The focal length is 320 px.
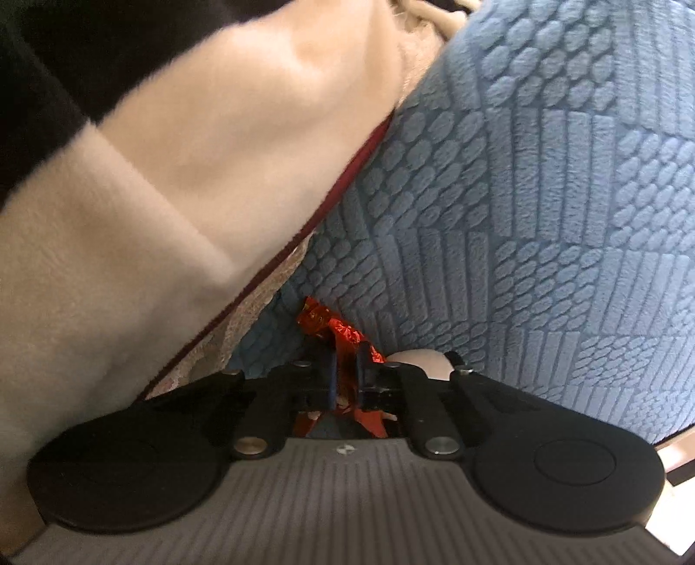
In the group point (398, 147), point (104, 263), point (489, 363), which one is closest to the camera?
point (104, 263)

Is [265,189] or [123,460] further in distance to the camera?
[265,189]

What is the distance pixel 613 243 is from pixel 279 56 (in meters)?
0.16

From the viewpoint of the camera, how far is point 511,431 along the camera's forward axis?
0.06m

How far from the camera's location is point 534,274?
0.15m

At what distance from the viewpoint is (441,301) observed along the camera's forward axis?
18.0 centimetres

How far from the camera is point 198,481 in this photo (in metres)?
0.05

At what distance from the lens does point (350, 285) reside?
18.7 cm

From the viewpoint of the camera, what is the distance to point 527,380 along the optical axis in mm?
198

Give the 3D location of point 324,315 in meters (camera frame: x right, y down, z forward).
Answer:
(-0.014, 0.024, 0.187)

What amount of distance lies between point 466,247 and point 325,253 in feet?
0.24

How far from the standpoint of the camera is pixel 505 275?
6.12 inches

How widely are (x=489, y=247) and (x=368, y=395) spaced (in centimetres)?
9.5

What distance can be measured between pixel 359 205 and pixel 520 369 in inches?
6.10

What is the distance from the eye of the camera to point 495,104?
103mm

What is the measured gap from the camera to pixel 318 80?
78 millimetres

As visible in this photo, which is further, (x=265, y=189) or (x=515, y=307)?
(x=515, y=307)

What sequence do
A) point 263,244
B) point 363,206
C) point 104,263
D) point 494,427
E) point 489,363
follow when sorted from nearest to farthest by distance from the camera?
point 104,263
point 494,427
point 263,244
point 363,206
point 489,363

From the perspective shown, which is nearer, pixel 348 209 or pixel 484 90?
pixel 484 90

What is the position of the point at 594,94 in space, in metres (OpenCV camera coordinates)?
(0.096, -0.070, 0.085)

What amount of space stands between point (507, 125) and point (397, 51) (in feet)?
0.17

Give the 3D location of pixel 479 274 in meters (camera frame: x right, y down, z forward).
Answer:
(0.068, 0.000, 0.161)

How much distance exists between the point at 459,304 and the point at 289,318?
0.346 ft
